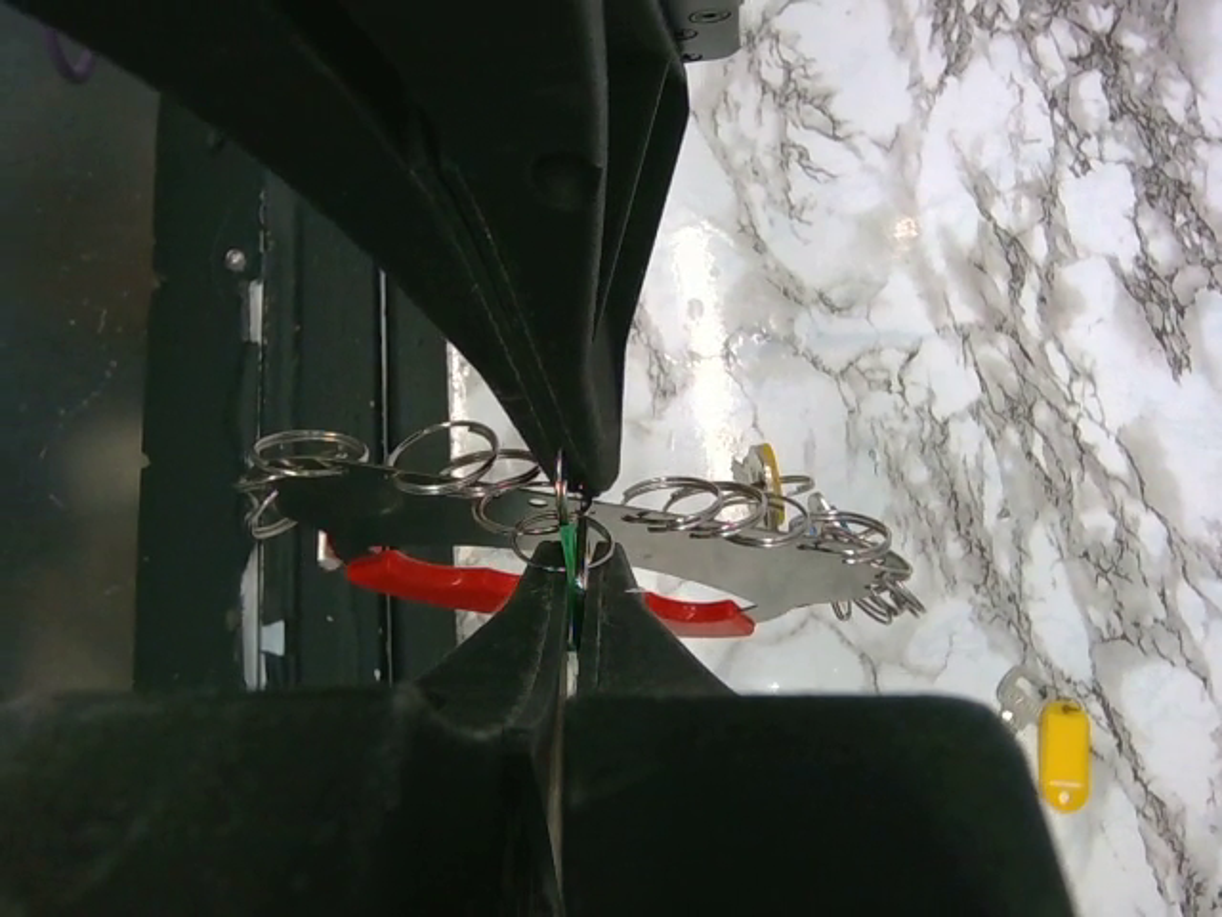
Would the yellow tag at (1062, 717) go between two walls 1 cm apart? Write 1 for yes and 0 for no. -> 0
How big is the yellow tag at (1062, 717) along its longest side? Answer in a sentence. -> From one end to the other, the yellow tag at (1062, 717) is roughly 5.0 cm.
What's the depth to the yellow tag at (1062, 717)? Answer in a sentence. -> The distance between the camera and the yellow tag at (1062, 717) comes out to 34.3 cm.
